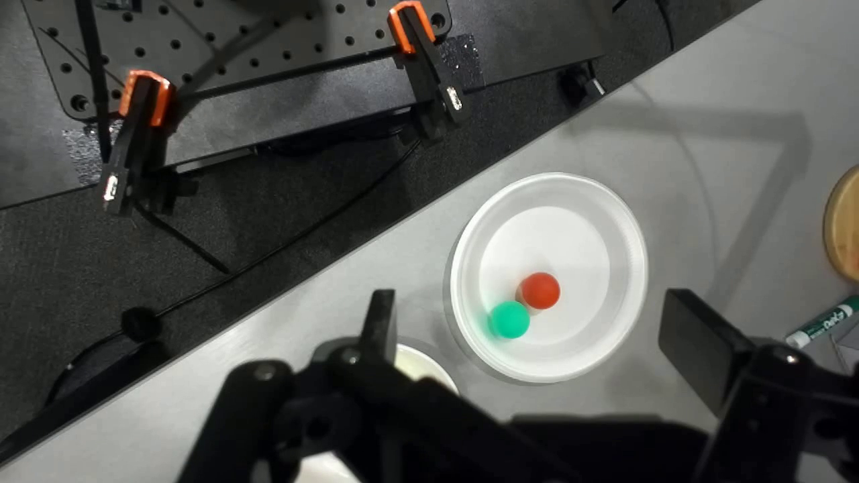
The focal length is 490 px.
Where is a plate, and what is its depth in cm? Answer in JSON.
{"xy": [577, 235], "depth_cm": 53.8}
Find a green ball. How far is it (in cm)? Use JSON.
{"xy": [510, 320], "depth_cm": 49.6}
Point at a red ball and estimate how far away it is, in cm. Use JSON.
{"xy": [541, 290], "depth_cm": 50.0}
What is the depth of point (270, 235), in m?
1.254
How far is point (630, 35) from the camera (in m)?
1.419
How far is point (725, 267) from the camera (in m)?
0.590
